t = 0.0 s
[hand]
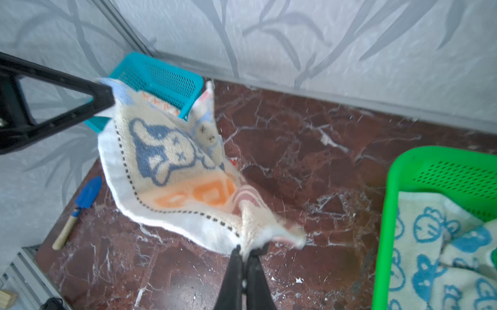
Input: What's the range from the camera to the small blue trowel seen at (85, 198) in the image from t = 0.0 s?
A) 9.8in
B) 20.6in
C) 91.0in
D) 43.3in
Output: B)
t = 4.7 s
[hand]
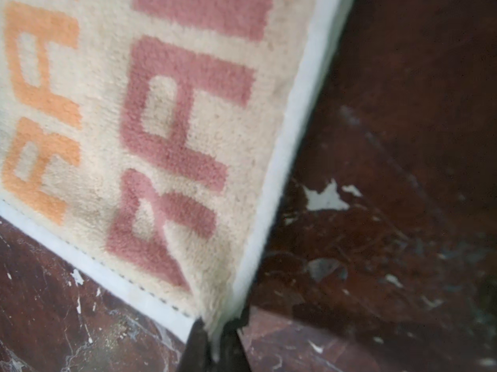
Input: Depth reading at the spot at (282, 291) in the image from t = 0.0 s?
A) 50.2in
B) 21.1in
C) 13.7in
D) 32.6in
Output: C)
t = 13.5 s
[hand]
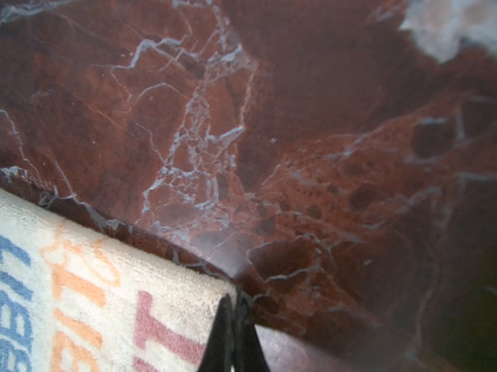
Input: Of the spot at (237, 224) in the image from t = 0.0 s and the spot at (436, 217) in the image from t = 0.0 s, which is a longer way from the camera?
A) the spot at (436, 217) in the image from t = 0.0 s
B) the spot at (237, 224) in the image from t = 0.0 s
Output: A)
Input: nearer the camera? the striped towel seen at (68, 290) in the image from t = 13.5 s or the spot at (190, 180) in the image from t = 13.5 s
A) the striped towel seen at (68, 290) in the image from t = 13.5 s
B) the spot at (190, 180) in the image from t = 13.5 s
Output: B)
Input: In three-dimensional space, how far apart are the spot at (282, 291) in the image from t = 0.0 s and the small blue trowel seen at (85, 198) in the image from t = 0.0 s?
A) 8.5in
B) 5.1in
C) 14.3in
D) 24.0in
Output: D)
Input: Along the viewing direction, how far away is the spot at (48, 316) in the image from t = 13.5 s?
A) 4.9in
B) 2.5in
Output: A)
